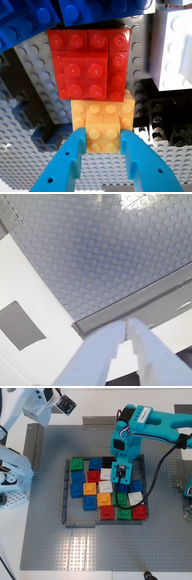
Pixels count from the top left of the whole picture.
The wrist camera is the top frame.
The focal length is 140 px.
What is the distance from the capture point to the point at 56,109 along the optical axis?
104 mm

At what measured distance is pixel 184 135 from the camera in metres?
0.064

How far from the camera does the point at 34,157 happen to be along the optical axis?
14.2cm

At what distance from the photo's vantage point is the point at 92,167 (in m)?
0.145

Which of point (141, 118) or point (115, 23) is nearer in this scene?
point (115, 23)

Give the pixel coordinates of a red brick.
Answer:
(89,64)

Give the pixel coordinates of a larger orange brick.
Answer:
(102,110)

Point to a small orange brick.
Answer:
[102,134]

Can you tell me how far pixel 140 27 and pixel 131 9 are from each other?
2.8 centimetres

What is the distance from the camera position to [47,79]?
9.0 centimetres

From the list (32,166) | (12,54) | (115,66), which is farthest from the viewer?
(32,166)

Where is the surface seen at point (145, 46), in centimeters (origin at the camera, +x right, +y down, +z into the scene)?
(2.6, -2.6, 7.3)

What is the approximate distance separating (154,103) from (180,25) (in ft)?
0.113

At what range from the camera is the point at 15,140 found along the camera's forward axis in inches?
5.04

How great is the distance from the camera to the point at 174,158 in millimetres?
128

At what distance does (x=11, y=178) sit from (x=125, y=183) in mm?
140

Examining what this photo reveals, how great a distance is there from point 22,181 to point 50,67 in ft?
0.548

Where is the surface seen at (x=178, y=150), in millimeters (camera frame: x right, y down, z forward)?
(70, 47, 120)

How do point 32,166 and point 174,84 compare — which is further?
point 32,166
